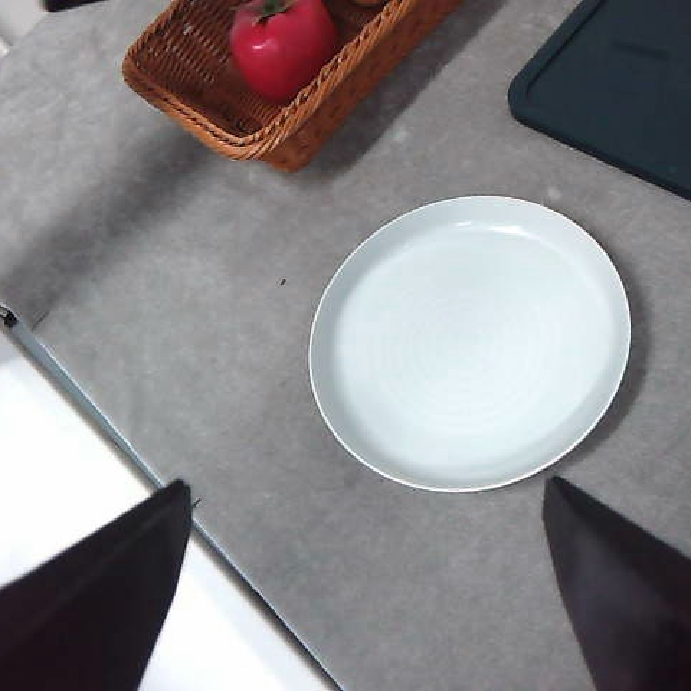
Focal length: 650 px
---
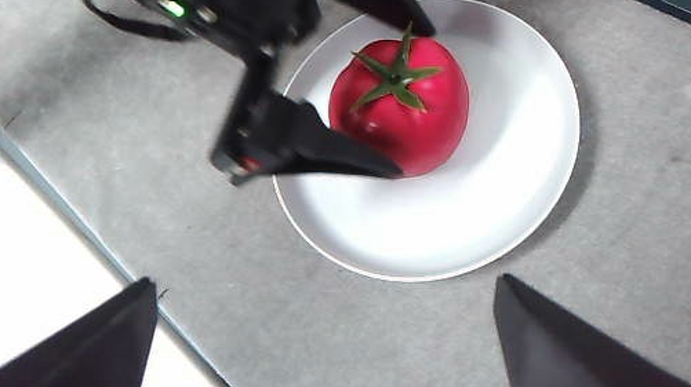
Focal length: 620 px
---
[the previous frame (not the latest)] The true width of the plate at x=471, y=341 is 18.4 centimetres.
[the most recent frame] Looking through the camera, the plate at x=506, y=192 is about 35.1 centimetres away.
